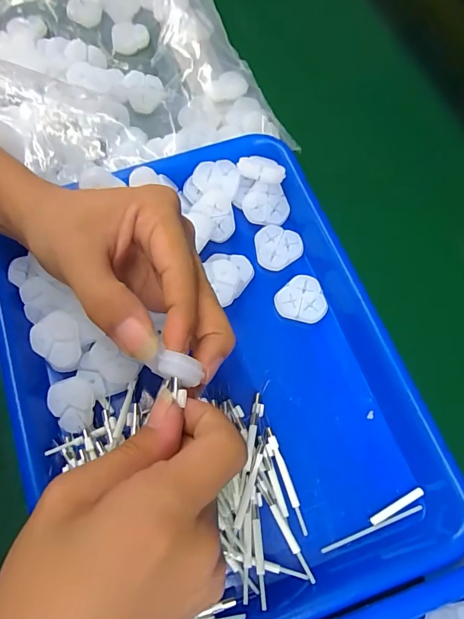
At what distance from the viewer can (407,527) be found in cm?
24.1

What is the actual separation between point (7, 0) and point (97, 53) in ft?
0.255

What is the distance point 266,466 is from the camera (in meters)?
0.253

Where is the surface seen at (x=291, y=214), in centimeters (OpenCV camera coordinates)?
(4.9, -7.6, 34.3)

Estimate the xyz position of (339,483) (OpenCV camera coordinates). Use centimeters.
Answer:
(7.0, 11.4, 25.3)

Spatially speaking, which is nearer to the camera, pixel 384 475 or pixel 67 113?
pixel 384 475

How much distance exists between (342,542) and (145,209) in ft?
0.740

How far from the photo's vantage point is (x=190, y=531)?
0.136 m

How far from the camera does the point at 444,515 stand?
236 mm

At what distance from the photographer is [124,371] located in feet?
0.865

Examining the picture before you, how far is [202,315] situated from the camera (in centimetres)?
19.8

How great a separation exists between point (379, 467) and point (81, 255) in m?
0.223

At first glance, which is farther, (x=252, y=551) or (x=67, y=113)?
(x=67, y=113)

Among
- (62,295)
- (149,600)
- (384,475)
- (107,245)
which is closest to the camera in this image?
(149,600)

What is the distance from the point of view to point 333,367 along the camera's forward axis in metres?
0.287

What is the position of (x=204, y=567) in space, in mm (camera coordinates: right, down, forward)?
(-10, 96, 141)

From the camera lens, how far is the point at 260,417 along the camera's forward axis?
267 mm

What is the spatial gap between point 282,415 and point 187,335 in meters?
0.122

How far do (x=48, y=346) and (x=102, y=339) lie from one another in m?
0.036

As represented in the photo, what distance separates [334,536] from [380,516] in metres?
0.032

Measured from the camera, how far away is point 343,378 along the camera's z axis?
284 mm

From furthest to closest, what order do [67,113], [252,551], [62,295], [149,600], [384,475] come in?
1. [67,113]
2. [62,295]
3. [384,475]
4. [252,551]
5. [149,600]

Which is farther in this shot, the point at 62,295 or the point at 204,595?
the point at 62,295
